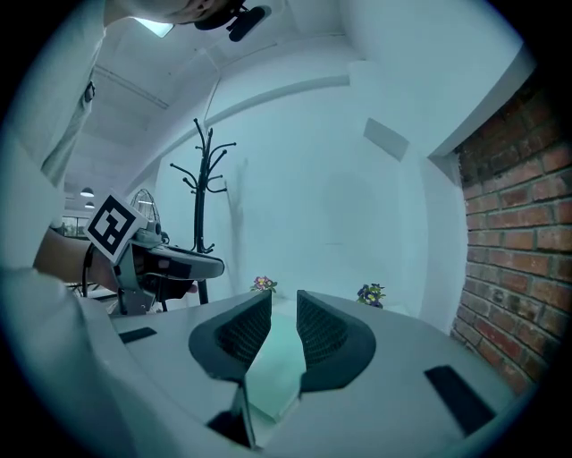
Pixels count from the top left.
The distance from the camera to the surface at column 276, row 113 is 799 mm.
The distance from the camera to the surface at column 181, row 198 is 1078 mm.
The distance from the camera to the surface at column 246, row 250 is 795 mm.
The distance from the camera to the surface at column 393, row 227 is 524 mm.
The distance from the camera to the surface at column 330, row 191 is 648 mm.
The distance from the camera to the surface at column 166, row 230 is 1151 mm.
